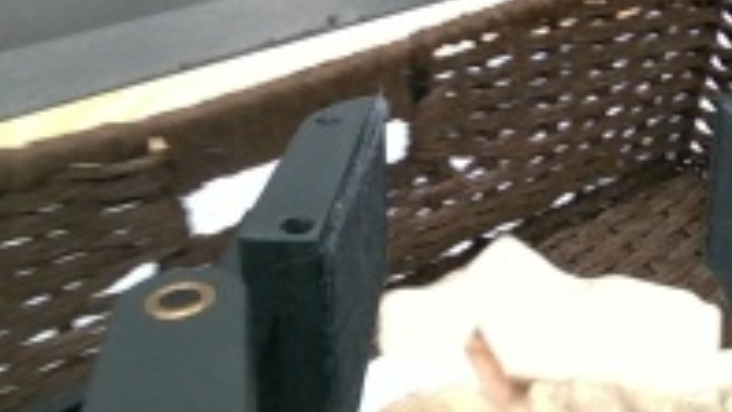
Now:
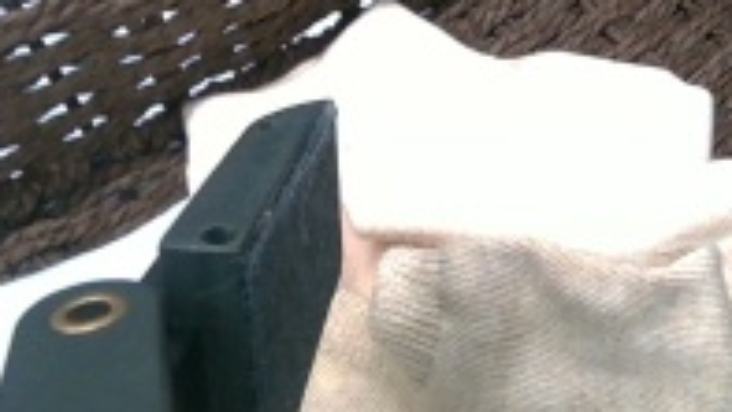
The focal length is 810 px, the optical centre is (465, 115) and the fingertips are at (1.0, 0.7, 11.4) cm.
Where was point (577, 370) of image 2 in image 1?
out of view
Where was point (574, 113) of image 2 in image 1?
[631, 316]
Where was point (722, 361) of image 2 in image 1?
out of view
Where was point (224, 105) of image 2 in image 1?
[402, 297]
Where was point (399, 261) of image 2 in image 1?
[542, 388]
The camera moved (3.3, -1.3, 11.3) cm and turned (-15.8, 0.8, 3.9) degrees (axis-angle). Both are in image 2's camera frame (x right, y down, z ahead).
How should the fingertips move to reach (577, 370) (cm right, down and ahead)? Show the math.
In image 1: out of view, so can't triangulate
Estimated depth ≈ 12.9 cm
Right of the camera = (x - centre x) * depth / focal length = (577 - 465) * 12.9 / 810 = 1.8 cm
Down from the camera = (y - centre y) * depth / focal length = (370 - 115) * 12.9 / 810 = 4.1 cm
Offset = (right, down, depth) - fingertips = (1.8, 4.1, 12.9) - (1.0, 0.7, 11.4) = (0.8, 3.4, 1.5) cm
Between the fingers? no
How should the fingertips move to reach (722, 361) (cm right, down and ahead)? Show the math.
In image 1: out of view, so can't triangulate
Estimated depth ≈ 12.4 cm
Right of the camera = (x - centre x) * depth / focal length = (722 - 465) * 12.4 / 810 = 3.9 cm
Down from the camera = (y - centre y) * depth / focal length = (361 - 115) * 12.4 / 810 = 3.8 cm
Offset = (right, down, depth) - fingertips = (3.9, 3.8, 12.4) - (1.0, 0.7, 11.4) = (2.9, 3.1, 1.0) cm
Between the fingers? no
